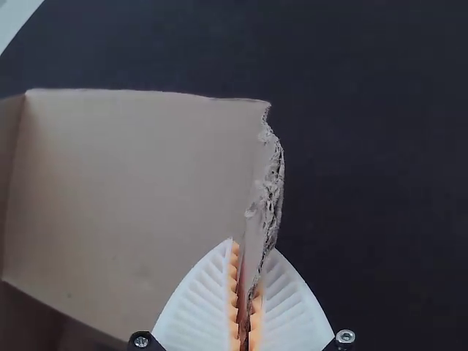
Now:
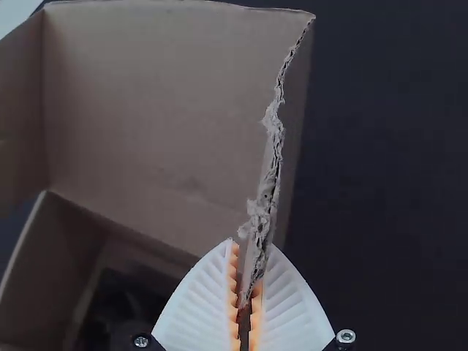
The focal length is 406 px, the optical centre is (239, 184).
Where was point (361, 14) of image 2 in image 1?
[299, 52]
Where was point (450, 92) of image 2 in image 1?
[401, 122]
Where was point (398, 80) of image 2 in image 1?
[343, 119]
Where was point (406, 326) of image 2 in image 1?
out of view
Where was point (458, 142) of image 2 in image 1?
[415, 177]
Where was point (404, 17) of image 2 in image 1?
[346, 47]
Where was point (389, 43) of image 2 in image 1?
[330, 79]
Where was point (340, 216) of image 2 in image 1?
hidden
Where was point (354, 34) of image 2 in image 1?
[292, 76]
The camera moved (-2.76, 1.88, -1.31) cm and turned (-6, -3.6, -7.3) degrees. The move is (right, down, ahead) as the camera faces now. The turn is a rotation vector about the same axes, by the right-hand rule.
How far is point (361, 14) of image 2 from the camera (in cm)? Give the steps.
Same point in image 1: (299, 52)
Lens distortion: too large to triangulate
Depth: about 37.7 cm
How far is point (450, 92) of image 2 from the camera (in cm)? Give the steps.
Same point in image 1: (401, 122)
Lens distortion: too large to triangulate
Depth: about 31.4 cm
